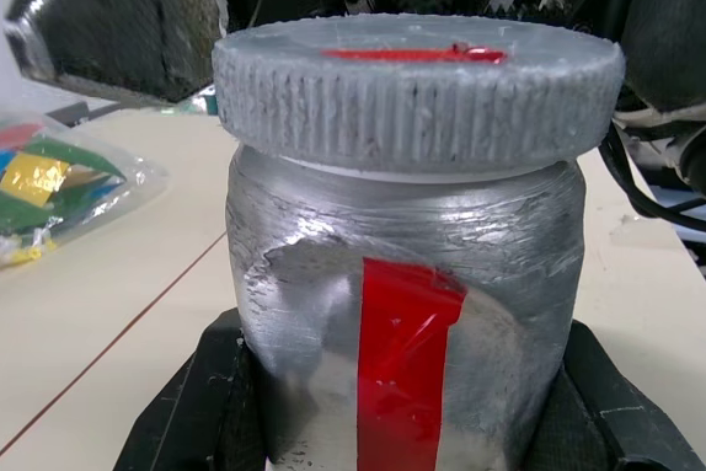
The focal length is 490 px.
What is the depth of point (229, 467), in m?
0.064
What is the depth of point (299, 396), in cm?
6.9
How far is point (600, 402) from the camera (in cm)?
6.3
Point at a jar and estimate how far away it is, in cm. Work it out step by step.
Position in the image: (406, 373)
Edge pixels: (236, 292), (575, 292)
Span in the image = 575 - 236 = 339 px
True span ~ 4.6 cm
Distance from the camera = focal length * true span / span in the image = 490 * 4.6 / 339 = 6.6 cm
